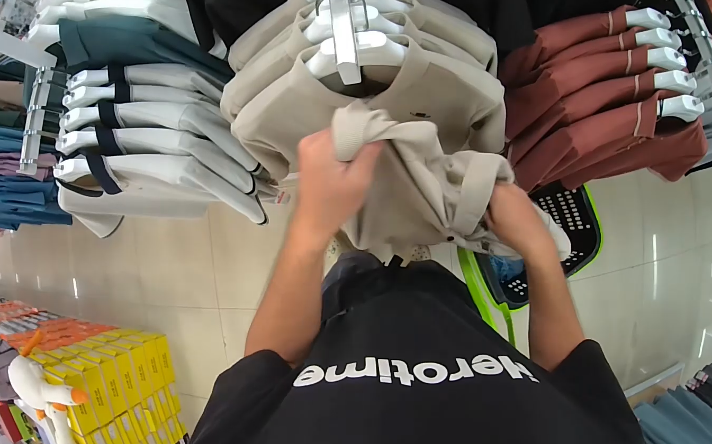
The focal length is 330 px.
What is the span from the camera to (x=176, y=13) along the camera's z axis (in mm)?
422

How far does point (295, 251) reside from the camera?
1.061 ft

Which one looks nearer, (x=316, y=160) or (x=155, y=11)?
(x=316, y=160)

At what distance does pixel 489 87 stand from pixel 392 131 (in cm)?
26.6

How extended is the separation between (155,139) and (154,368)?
1.640m

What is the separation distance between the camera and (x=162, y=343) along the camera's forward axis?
162.3 centimetres

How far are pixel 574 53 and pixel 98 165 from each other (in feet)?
2.769

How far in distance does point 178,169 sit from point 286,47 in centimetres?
28.2

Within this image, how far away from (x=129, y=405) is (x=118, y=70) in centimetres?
165.7

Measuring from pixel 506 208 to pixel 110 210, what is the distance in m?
0.818

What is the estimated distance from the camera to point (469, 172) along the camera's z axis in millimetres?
370

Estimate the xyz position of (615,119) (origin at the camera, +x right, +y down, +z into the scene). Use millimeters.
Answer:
(440, -165, 391)

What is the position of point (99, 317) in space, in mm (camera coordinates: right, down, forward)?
(-1969, 771, 1845)

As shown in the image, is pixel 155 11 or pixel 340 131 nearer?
pixel 340 131

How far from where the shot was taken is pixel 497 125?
0.544 m

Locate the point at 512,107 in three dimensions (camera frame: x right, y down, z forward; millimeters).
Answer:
(298, -211, 530)

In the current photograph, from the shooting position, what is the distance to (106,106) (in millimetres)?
453

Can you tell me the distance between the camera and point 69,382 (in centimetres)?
84.1

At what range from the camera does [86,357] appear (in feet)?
3.650

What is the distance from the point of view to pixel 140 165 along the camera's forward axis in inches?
18.77
